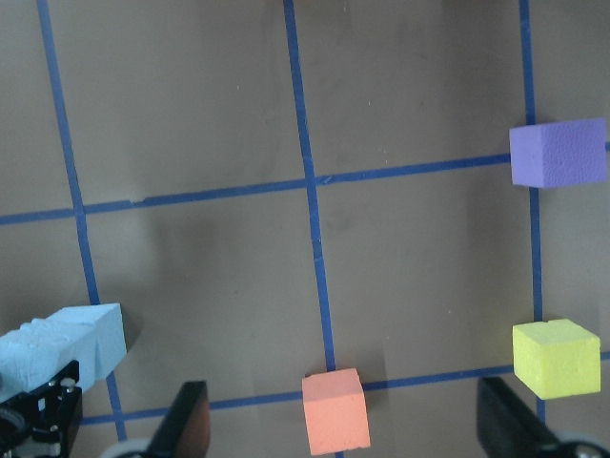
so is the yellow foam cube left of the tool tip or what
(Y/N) N
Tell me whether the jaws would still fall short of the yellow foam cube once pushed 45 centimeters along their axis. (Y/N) N
